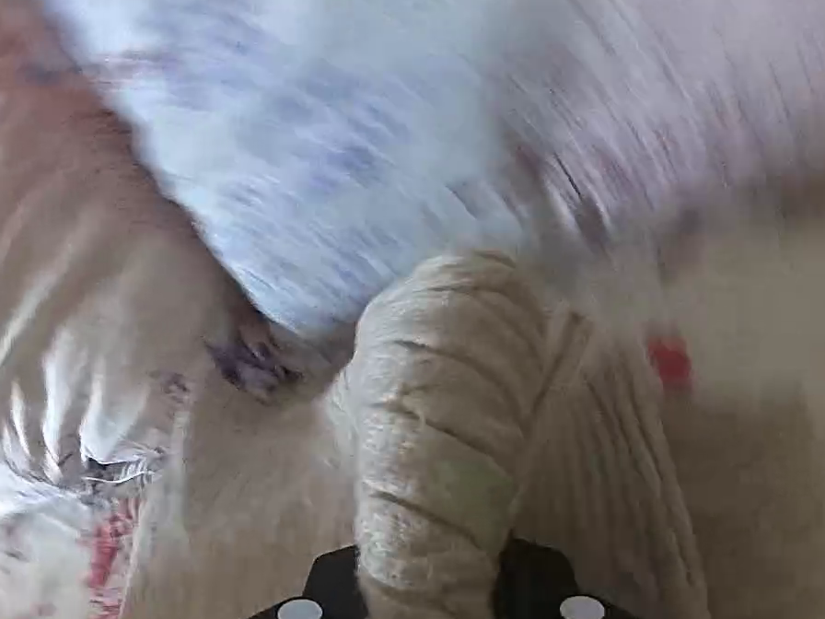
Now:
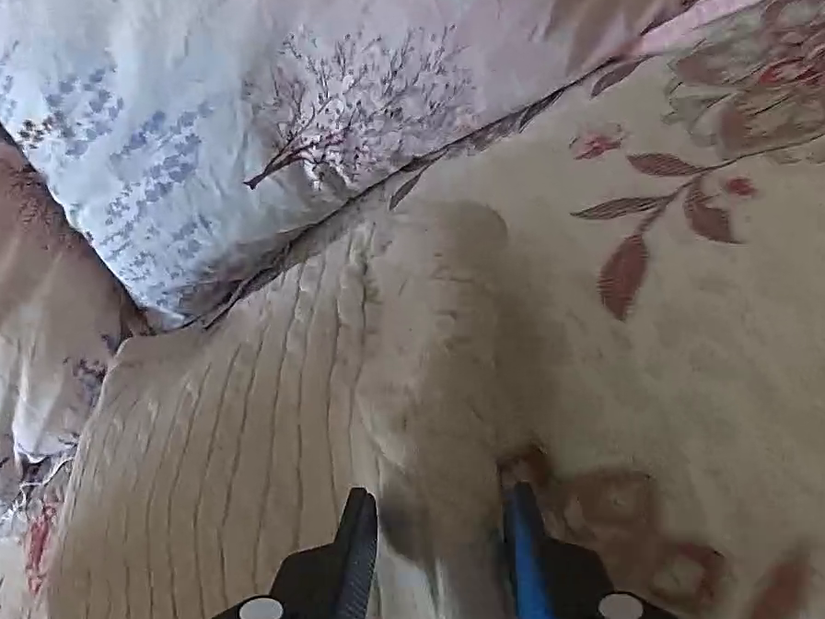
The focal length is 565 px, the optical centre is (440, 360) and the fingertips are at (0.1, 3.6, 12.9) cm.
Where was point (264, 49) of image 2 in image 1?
[535, 3]
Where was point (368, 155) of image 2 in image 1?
[647, 192]
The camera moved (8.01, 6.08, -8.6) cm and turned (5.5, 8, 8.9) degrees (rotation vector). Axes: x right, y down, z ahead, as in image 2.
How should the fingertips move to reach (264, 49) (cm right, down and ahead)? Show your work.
In image 1: (535, 3)
Lens distortion: too large to triangulate
Depth by eye ≈ 24.1 cm
Right of the camera ≈ -8.8 cm
Down from the camera ≈ -15.5 cm
Offset = (right, down, depth) - fingertips = (-8.8, -15.5, 24.1) - (0.1, 3.6, 12.9) = (-8.9, -19.1, 11.2) cm
Between the fingers? no
